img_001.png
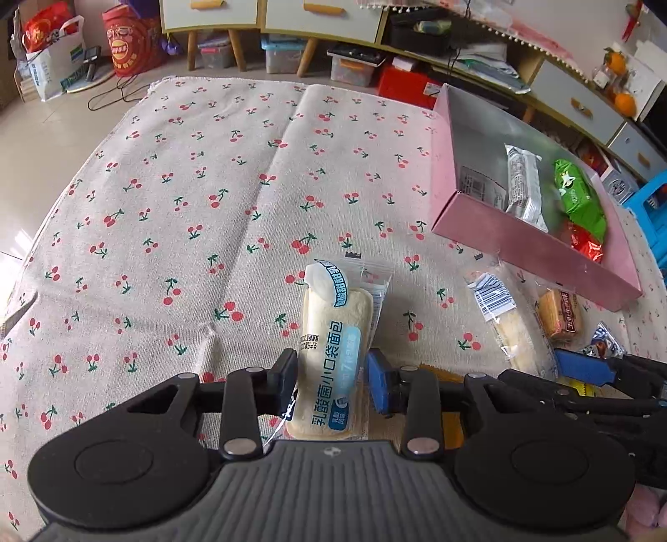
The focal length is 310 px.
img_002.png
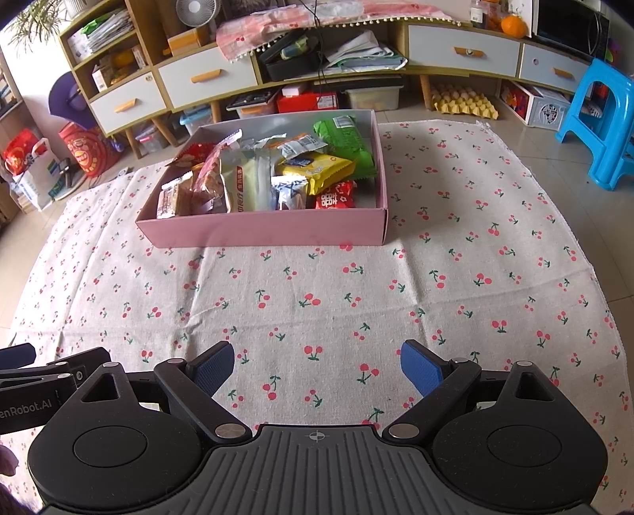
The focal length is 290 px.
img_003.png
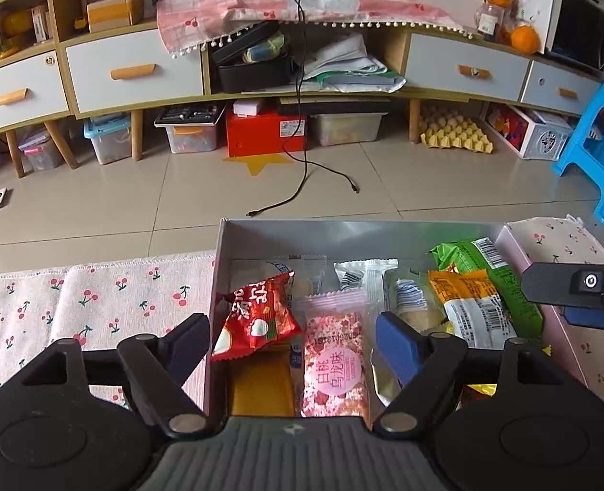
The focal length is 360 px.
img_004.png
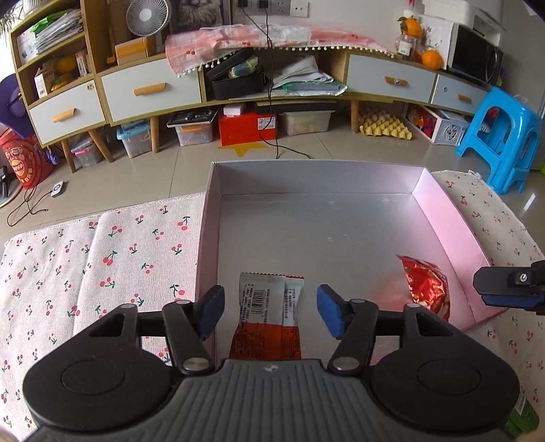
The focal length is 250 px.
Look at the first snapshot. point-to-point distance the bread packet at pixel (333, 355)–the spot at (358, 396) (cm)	2.3
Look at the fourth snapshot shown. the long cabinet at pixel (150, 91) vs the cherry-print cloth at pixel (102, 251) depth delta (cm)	49.9
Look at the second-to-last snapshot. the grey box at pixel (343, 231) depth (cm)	28.0
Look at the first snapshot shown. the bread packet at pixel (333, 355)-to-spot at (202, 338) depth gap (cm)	2.3
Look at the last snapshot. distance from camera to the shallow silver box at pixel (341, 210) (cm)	26.6
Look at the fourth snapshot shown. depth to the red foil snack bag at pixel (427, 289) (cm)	16.9
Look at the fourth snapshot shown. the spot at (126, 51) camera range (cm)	59.8
